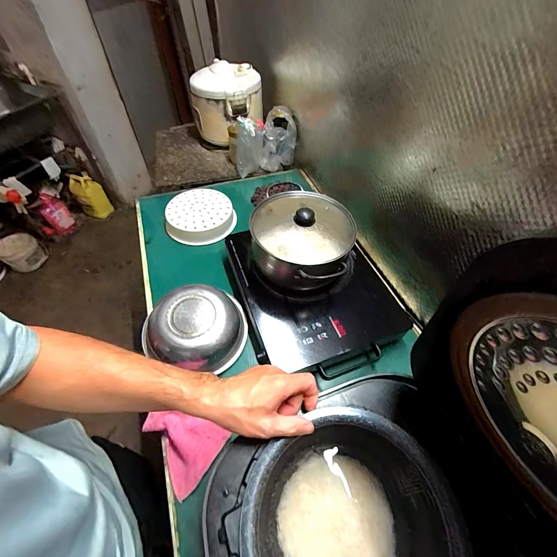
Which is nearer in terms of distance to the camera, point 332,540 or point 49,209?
point 332,540

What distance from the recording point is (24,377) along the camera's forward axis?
31.1cm

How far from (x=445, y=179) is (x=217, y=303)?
49.8cm

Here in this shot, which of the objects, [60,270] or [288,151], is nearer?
[288,151]

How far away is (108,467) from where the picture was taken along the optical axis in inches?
19.21

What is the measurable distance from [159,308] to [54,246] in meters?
1.96

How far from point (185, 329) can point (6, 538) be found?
0.38 metres

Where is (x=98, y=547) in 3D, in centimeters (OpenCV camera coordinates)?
(-18.7, 28.0, 30.3)

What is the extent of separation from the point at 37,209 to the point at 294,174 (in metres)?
1.90

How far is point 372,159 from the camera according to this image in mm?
762

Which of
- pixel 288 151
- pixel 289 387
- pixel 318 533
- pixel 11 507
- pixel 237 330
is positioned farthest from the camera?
pixel 288 151

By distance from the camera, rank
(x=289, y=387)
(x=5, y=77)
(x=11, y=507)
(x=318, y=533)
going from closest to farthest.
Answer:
1. (x=11, y=507)
2. (x=289, y=387)
3. (x=318, y=533)
4. (x=5, y=77)

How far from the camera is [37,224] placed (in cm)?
199.7

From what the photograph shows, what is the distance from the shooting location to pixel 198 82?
111.4cm

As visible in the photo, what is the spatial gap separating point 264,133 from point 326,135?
0.22m

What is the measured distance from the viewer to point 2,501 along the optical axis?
21.2 cm

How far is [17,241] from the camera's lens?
193.6 centimetres

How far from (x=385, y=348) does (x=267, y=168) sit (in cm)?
81.5

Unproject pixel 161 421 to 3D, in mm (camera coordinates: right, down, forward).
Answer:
(-212, 260, 528)

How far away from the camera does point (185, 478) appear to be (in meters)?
0.49

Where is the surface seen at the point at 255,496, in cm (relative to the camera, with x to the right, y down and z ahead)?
(-2.5, 23.6, 31.6)

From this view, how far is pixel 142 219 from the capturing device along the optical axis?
92.5cm

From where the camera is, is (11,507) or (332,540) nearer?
(11,507)
